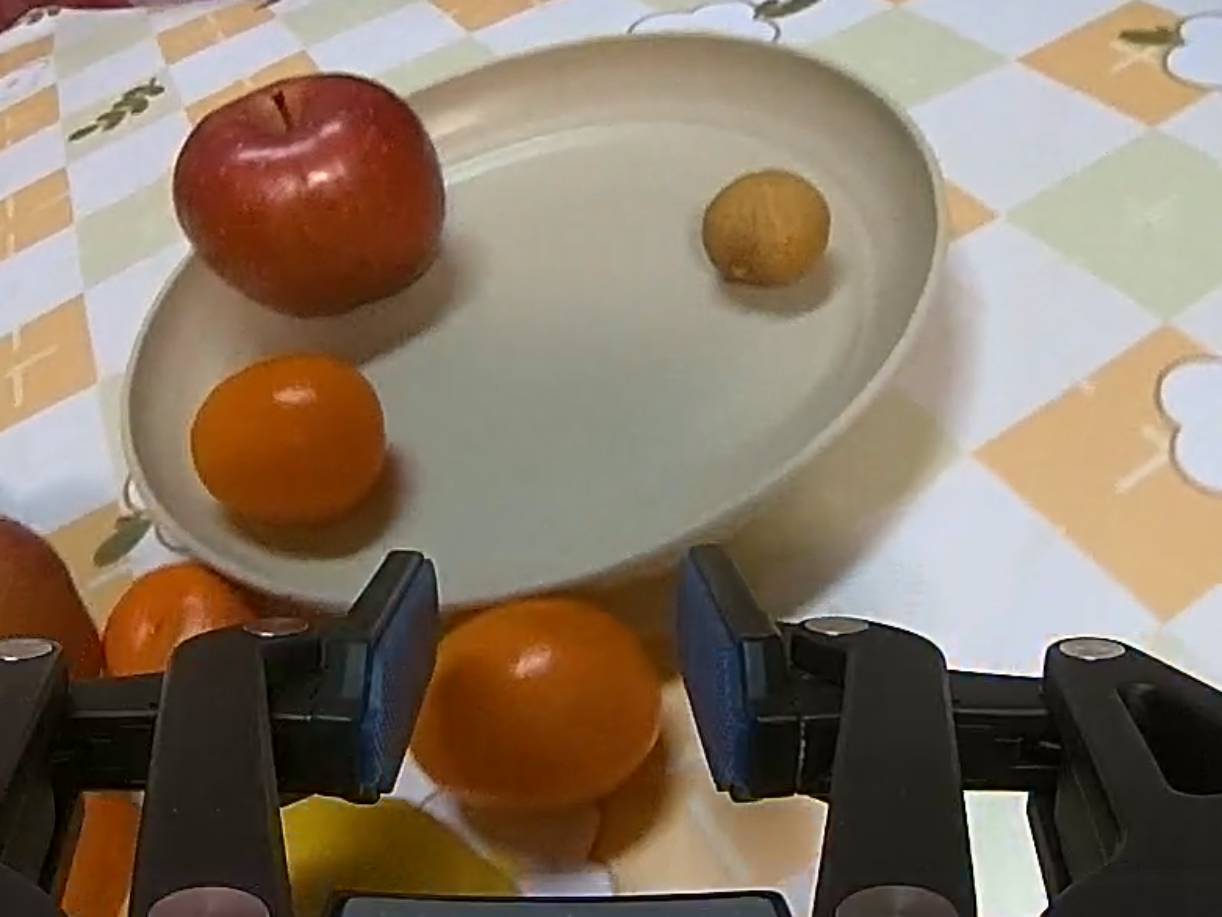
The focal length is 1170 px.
A slot cut to match the width of the small yellow-brown fruit near <769, 219> is used for the red apple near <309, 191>. Is the slot too narrow or too wide for it? Too narrow
If an editor dragged the two together until they overlapped, respecting occlusion by depth, which of the red apple or the orange near <543, 700> would get covered? The red apple
Going from the bottom of the image toward the top, which do you get to later: the red apple or the orange near <543, 700>? The red apple
If the small yellow-brown fruit near <769, 219> and the red apple were each laid flat in a case, which would need the shorter case, the small yellow-brown fruit near <769, 219> or the red apple? The small yellow-brown fruit
Which edge of the image, left or right, should be trimmed inward to remove the red apple while keeping the small yellow-brown fruit near <769, 219>? Left
Scanning this image left to right, as in English, would you reach the red apple after or before the centre? Before
